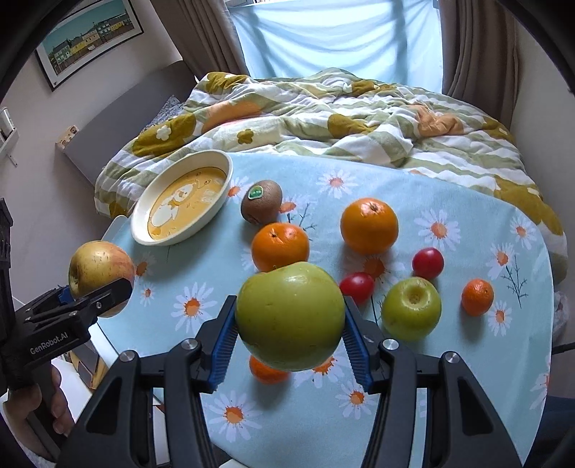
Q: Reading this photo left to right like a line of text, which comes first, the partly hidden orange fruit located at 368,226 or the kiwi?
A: the kiwi
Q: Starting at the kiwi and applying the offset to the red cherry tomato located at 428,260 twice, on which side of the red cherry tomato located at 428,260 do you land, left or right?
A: right
